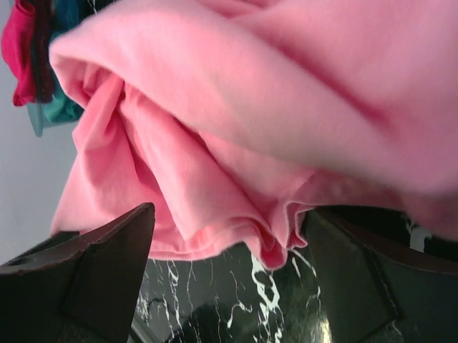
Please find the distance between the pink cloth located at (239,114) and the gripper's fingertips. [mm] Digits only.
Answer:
67
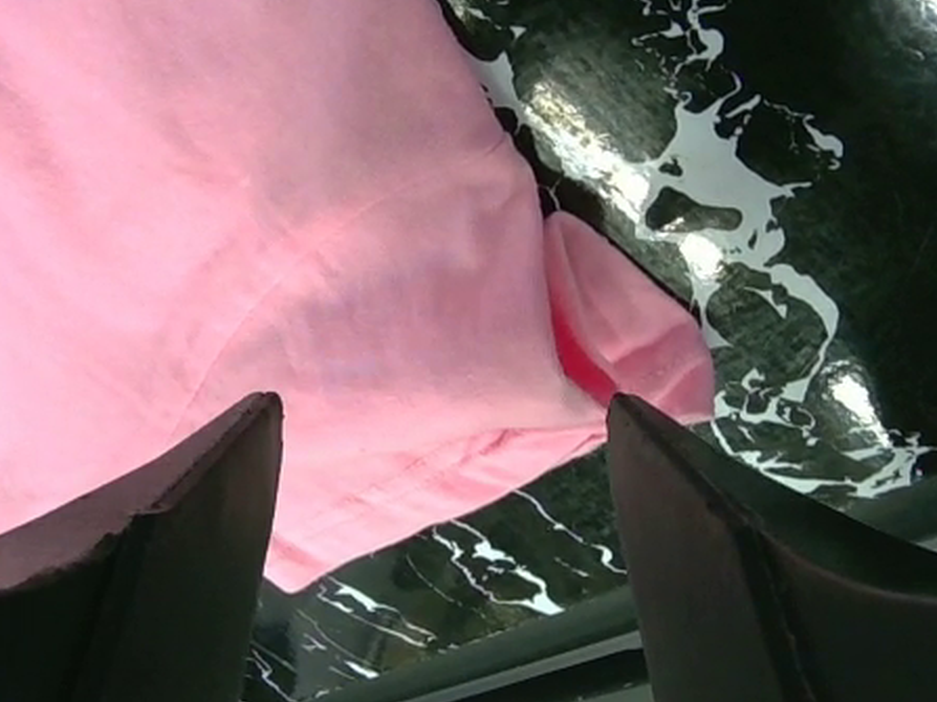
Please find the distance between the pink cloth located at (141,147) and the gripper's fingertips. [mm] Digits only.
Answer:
92
